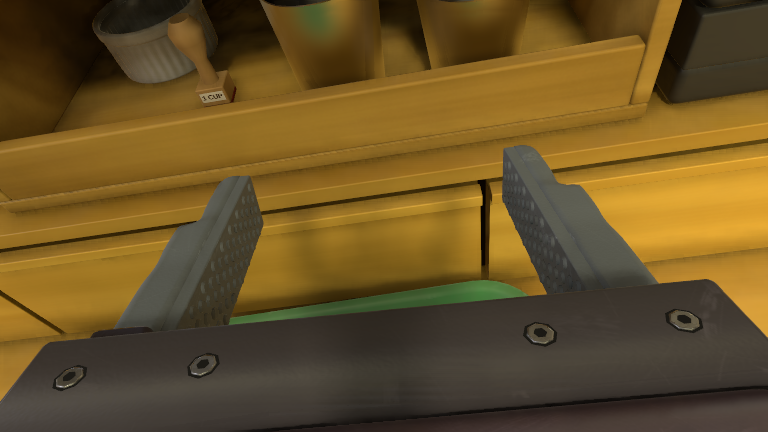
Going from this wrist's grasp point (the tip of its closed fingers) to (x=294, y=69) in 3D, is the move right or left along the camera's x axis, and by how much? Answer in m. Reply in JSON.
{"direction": "left", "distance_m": 0.058}

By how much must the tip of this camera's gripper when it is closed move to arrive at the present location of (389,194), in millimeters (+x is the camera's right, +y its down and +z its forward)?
(6, -5, 175)

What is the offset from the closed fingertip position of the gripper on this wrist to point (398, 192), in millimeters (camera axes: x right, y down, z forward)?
(12, -7, 175)

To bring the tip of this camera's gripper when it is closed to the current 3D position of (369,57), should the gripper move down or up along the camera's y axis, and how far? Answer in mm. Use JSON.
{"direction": "up", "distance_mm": 93}

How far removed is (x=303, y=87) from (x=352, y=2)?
7.4cm

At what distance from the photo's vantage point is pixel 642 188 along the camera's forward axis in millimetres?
326

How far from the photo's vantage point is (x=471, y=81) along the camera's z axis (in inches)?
10.90

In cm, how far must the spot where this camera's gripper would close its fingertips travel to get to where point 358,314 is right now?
9.0

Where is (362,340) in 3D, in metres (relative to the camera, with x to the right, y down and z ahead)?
(-0.003, 0.019, 0.073)

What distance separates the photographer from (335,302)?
15.81 inches

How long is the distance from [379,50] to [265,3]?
78mm

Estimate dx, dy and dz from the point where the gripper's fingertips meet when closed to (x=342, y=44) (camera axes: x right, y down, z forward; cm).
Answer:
(-2.3, -9.4, 12.6)

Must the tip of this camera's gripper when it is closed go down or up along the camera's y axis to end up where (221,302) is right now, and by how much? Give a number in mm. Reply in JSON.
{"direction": "down", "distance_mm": 32}

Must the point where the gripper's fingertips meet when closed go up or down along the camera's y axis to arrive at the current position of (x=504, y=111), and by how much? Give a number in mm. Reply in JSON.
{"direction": "up", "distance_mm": 55}

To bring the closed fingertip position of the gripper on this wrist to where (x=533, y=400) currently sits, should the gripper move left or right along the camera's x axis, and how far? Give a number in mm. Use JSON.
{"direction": "right", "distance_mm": 21}

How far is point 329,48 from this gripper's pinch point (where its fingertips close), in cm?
15.9

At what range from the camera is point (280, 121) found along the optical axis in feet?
0.961

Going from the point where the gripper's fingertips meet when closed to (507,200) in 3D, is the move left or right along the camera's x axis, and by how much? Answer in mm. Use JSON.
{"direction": "right", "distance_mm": 42}

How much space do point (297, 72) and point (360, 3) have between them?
0.065 metres

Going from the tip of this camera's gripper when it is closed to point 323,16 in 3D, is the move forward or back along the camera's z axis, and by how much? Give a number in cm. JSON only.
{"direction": "forward", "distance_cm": 10.9}
